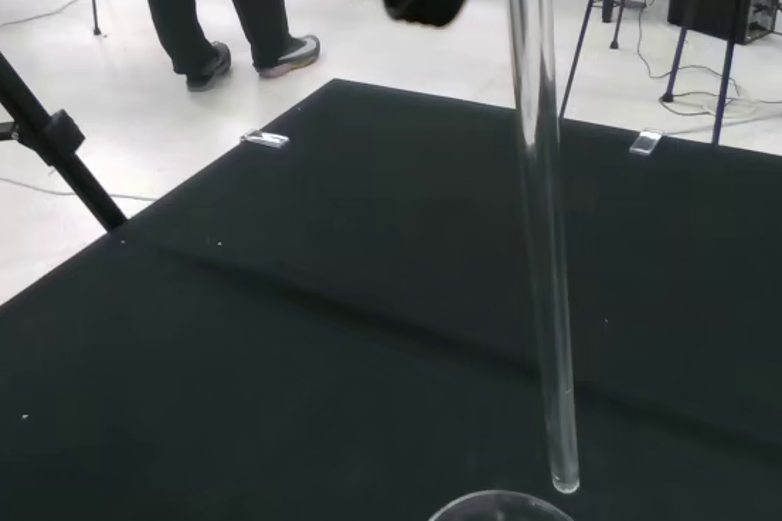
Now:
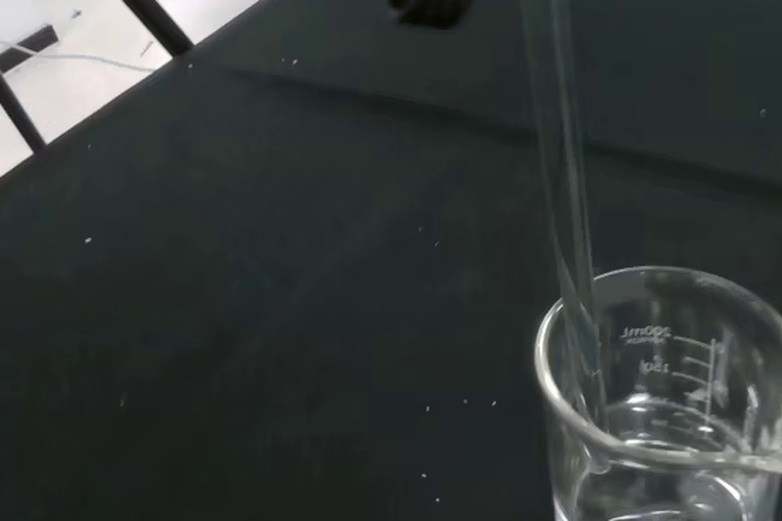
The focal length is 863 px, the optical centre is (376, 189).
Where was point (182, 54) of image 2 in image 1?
[114, 229]
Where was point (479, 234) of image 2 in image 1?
[374, 423]
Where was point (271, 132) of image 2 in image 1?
[196, 314]
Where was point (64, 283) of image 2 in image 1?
[3, 458]
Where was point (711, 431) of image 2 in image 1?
out of view
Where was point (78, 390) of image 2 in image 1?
out of view
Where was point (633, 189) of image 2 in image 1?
[502, 387]
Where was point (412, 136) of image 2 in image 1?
[321, 325]
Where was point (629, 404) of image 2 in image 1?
out of view
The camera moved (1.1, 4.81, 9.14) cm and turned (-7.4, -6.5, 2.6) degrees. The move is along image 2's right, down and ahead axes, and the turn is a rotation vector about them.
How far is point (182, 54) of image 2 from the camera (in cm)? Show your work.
Match in image 1: (114, 229)
Lens distortion: small
Without the rotation = (114, 229) rotated by (7.4, 6.5, -2.6) degrees = (217, 127)
Parallax in y = 127 - 54 = 73 px
Pixels from centre = 127 - 189 = -62 px
Depth = (focal length · move down - pixels from centre · move ahead) / parallax = (863 · 4.81 - (-62) · 9.14) / 73 = (4151.03 - (-566.68)) / 73 = 4717.71 / 73 = 64.6 cm
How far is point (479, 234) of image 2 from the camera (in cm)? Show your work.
Match in image 1: (374, 423)
Lens distortion: small
Without the rotation = (374, 423) rotated by (7.4, 6.5, -2.6) degrees = (479, 306)
Parallax in y = 306 - 234 = 72 px
Pixels from centre = 306 - 189 = 117 px
Depth = (focal length · move down - pixels from centre · move ahead) / parallax = (863 · 4.81 - 117 · 9.14) / 72 = (4151.03 - 1069.38) / 72 = 3081.65 / 72 = 42.8 cm
